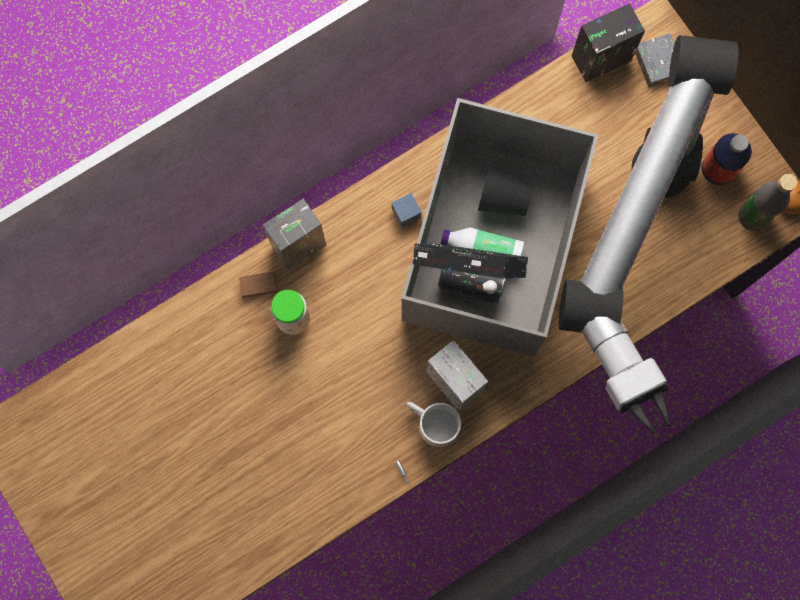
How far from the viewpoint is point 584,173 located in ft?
7.53

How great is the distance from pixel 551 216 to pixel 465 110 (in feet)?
0.96

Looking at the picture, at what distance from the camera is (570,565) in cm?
310.3

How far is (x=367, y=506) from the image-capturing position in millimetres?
2383

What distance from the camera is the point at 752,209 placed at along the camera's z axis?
239.9 centimetres

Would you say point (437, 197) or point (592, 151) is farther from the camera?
point (437, 197)

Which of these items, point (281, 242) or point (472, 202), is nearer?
point (281, 242)

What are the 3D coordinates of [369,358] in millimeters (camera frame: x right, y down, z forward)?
(-58, 111, 2438)

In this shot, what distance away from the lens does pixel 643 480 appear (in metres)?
2.19

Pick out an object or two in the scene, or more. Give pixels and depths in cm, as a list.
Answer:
- box [607,42]: 240.2 cm

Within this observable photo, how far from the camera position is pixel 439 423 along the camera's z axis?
2409 mm

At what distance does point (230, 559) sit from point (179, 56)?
1.52 meters

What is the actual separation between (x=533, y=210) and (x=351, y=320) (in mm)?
412

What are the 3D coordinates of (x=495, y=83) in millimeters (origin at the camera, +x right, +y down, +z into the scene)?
(248, -562, 3345)

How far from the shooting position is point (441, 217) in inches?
97.99

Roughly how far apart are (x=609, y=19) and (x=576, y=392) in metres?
1.08

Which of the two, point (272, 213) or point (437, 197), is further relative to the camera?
point (272, 213)

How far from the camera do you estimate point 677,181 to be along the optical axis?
2.47 m
